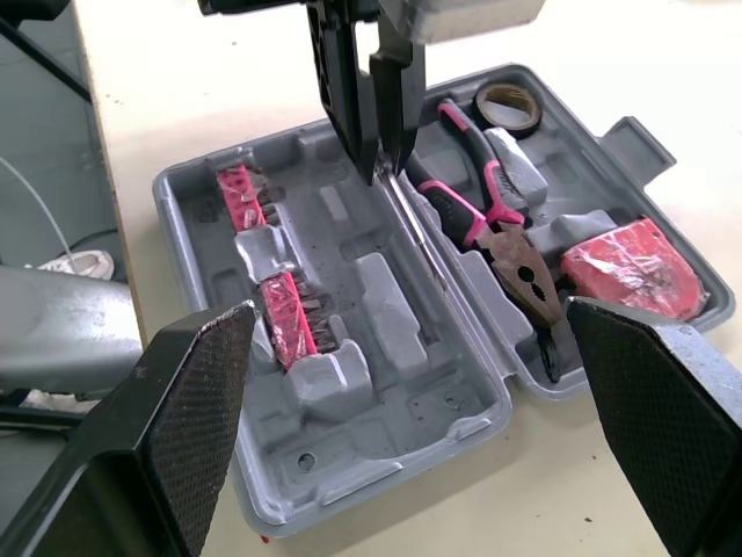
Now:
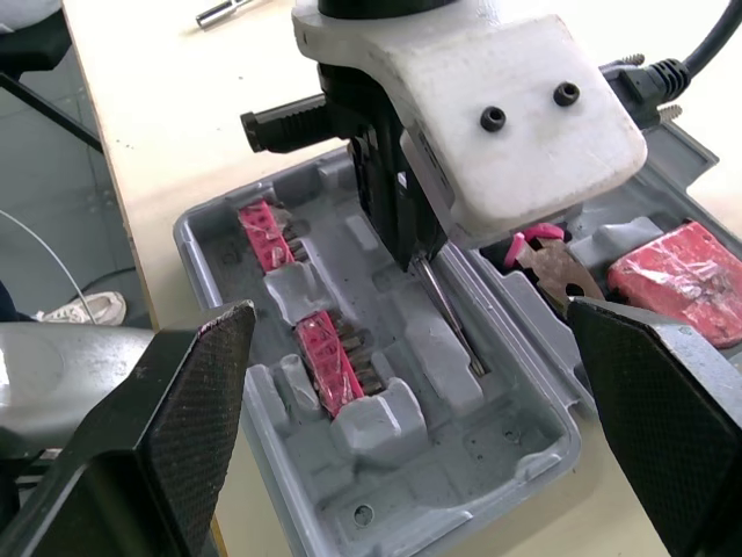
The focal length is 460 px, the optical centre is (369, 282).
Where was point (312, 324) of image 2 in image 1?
[276, 284]
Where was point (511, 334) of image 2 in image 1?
[461, 308]
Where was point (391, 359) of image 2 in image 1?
[347, 322]
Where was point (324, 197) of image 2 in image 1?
[301, 167]
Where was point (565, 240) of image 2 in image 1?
[525, 226]
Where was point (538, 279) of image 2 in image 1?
[493, 259]
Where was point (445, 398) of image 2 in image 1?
[393, 361]
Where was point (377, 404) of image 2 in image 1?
[328, 361]
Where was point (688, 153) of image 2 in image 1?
[649, 153]
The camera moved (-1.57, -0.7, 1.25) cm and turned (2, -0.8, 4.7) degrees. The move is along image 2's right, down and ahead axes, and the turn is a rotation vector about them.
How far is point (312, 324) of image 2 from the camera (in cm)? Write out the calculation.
Same point in image 1: (276, 284)
Lens distortion: small
Corrected for the turn = (276, 284) rotated by (-2, 0.8, -4.7) degrees = (284, 307)
Shift in x = 284 - 312 = -28 px
Pixels from centre = 284 - 369 = -85 px
Depth = (focal length * move right - pixels from centre * move ahead) / shift = (460 * (-1.57) - (-85) * 1.25) / (-28) = (-722.2 - (-106.25)) / (-28) = -615.95 / (-28) = 22.0 cm
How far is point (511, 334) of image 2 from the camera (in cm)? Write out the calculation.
Same point in image 1: (461, 308)
Lens distortion: small
Corrected for the turn = (461, 308) rotated by (-2, 0.8, -4.7) degrees = (470, 316)
Shift in x = 470 - 511 = -41 px
Pixels from centre = 470 - 369 = 101 px
Depth = (focal length * move right - pixels from centre * move ahead) / shift = (460 * (-1.57) - 101 * 1.25) / (-41) = (-722.2 - 126.25) / (-41) = -848.45 / (-41) = 20.7 cm
